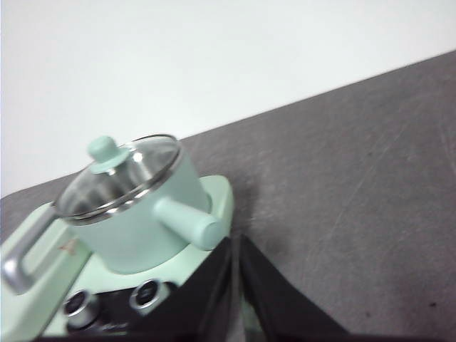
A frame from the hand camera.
Input: Which one, up or down in the camera frame, makes the tool point straight at the knob at (81, 308)? Reply in plain English.
Output: For pointing at the knob at (81, 308), the required shift in the wrist image is down.
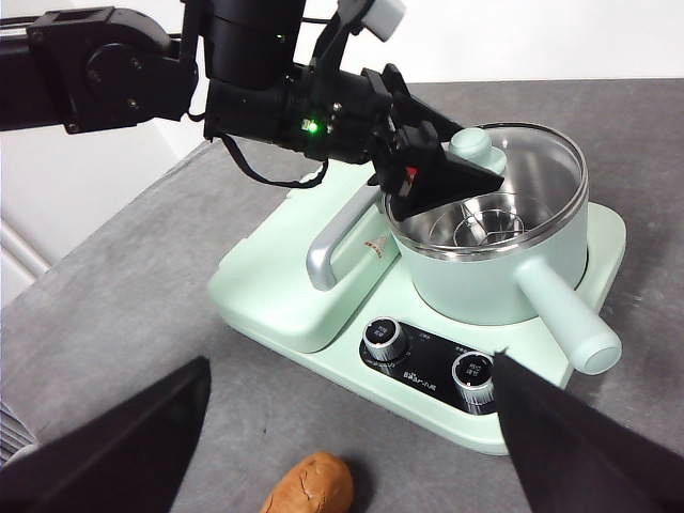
Input: Which one, up or down in the camera frame, makes the tool point straight at the potato at (316, 485)? Reply in plain English.
Output: For pointing at the potato at (316, 485), the required shift in the wrist image is down.
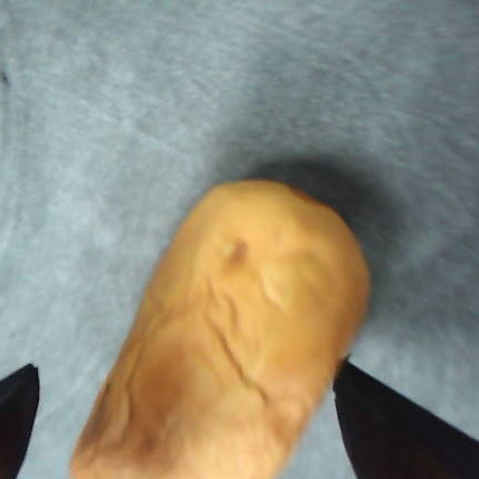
Input: Which one, up or down in the camera frame, makes the tool point straight at the orange-brown potato at (252, 309)? Reply in plain English.
Output: For pointing at the orange-brown potato at (252, 309), the required shift in the wrist image is up.
